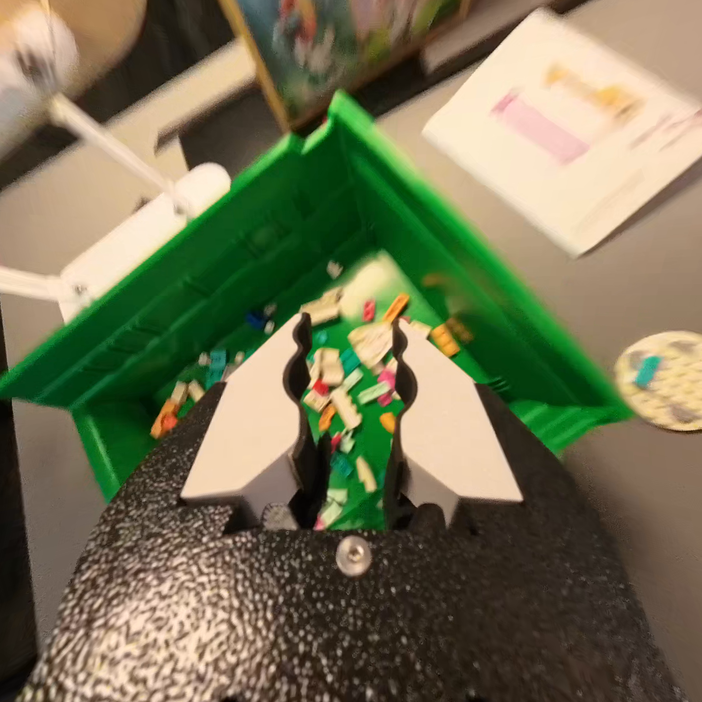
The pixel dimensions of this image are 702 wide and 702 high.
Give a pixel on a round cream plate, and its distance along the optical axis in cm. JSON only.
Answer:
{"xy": [661, 383], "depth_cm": 19.3}

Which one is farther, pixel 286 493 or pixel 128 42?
pixel 128 42

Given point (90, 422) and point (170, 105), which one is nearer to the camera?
point (90, 422)

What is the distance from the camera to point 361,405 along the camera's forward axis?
0.236m

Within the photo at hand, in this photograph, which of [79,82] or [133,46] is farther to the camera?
[133,46]

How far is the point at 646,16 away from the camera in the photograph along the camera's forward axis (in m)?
0.235

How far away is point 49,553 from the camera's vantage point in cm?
27.7

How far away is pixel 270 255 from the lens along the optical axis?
22.4 cm

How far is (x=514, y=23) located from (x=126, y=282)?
38.0 centimetres

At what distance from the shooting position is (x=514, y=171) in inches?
9.30

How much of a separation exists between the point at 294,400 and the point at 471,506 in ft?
0.170

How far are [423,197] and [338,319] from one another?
125 mm

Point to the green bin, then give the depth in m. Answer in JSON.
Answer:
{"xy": [235, 243], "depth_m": 0.198}

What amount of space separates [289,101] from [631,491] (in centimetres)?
40.4

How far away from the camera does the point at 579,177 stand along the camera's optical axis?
22.2cm

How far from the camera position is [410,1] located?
9.36 inches

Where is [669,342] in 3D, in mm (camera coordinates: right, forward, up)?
(214, 198, 6)

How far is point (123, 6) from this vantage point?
0.131 meters

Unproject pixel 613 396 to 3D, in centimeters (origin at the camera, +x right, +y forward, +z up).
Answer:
(10.4, 11.7, -1.8)
